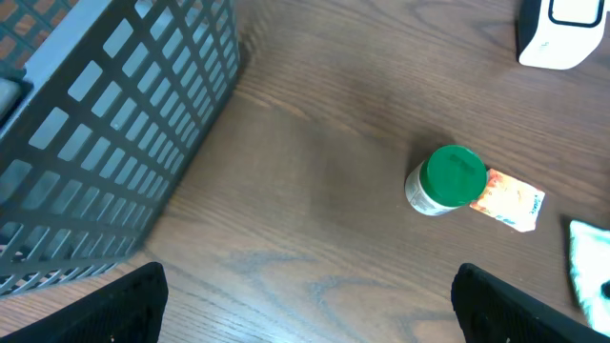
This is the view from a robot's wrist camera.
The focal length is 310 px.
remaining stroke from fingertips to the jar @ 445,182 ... 8.7 inches
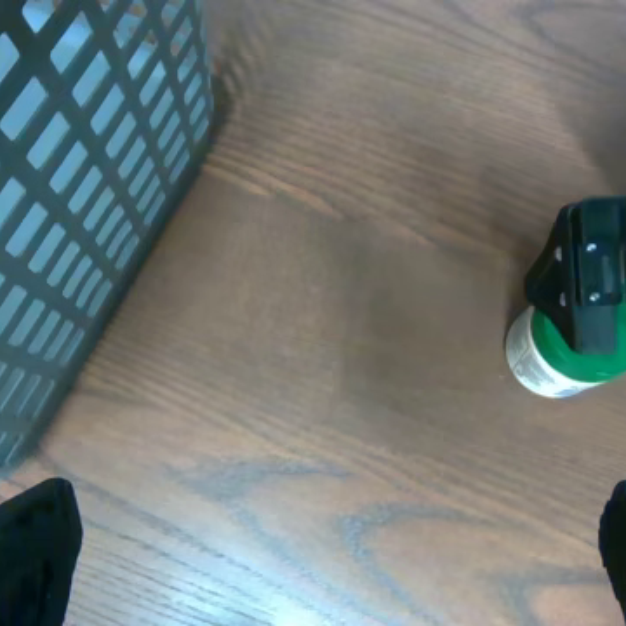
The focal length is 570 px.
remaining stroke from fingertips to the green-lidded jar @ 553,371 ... 9.2 inches
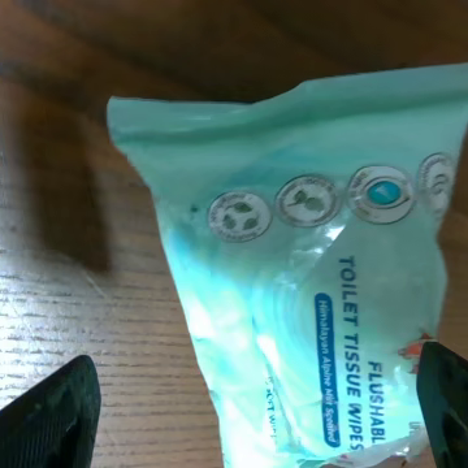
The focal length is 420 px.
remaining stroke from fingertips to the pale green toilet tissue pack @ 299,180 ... 1.1 inches
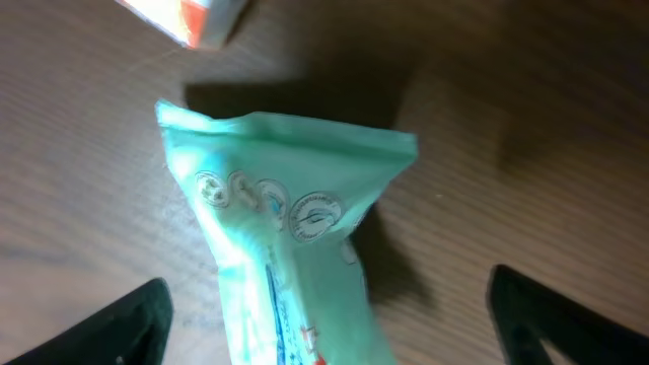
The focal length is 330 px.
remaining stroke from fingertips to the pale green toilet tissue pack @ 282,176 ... 0.7 inches
